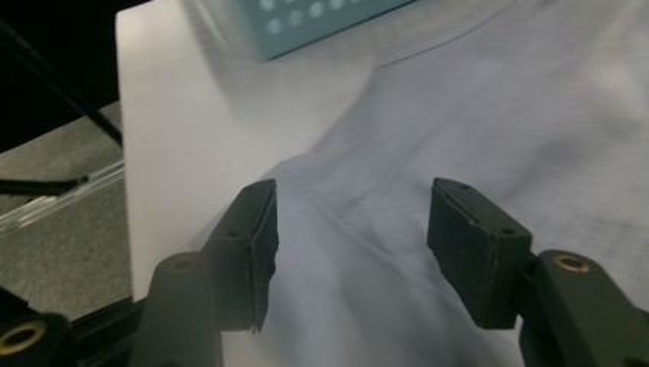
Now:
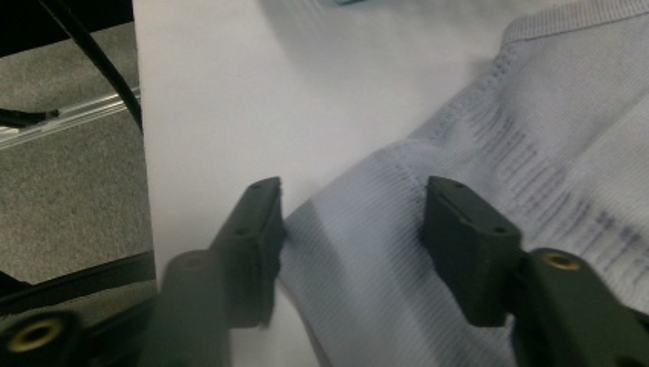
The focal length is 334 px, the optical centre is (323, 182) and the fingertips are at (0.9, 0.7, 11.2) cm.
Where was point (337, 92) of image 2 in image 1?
[262, 126]
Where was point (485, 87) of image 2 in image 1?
[361, 105]
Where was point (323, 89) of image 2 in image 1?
[253, 125]
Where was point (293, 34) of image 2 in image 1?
[232, 86]
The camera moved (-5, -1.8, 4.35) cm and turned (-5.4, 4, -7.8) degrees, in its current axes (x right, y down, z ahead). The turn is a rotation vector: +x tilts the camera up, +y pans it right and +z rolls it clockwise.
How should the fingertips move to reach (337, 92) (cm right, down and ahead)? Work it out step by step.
In image 1: (262, 126)
Lens distortion: small
Without the rotation = (262, 126) rotated by (5.4, -4, 7.8) degrees = (247, 82)
Shift in x = 247 − 337 = -90 px
Pixels from centre = 247 − 323 = -76 px
Depth = (focal length × move right − pixels from centre × move ahead) ÷ shift = (334 × (-5) − (-76) × 4.35) ÷ (-90) = (-1670 − (-330.6)) ÷ (-90) = -1339.4 ÷ (-90) = 14.9 cm
Right of the camera = (x − centre x) × depth ÷ focal length = (337 − 323) × 14.9 ÷ 334 = 0.6 cm
Down from the camera = (y − centre y) × depth ÷ focal length = (92 − 182) × 14.9 ÷ 334 = -4.0 cm
From the fingertips = (right, down, depth) − fingertips = (0.6, -4.0, 14.9) − (0.9, 0.7, 11.2) = (-0.3, -4.7, 3.7) cm
Between the fingers? no
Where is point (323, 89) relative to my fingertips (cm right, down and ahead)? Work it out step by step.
In image 1: (253, 125)
Lens distortion: small
Without the rotation = (253, 125) rotated by (5.4, -4, 7.8) degrees = (237, 80)
Shift in x = 237 − 323 = -86 px
Pixels from centre = 237 − 323 = -86 px
Depth = (focal length × move right − pixels from centre × move ahead) ÷ shift = (334 × (-5) − (-86) × 4.35) ÷ (-86) = (-1670 − (-374.1)) ÷ (-86) = -1295.9 ÷ (-86) = 15.1 cm
Right of the camera = (x − centre x) × depth ÷ focal length = (323 − 323) × 15.1 ÷ 334 = 0.0 cm
Down from the camera = (y − centre y) × depth ÷ focal length = (89 − 182) × 15.1 ÷ 334 = -4.2 cm
From the fingertips = (right, down, depth) − fingertips = (0.0, -4.2, 15.1) − (0.9, 0.7, 11.2) = (-0.9, -4.9, 3.9) cm
Between the fingers? no
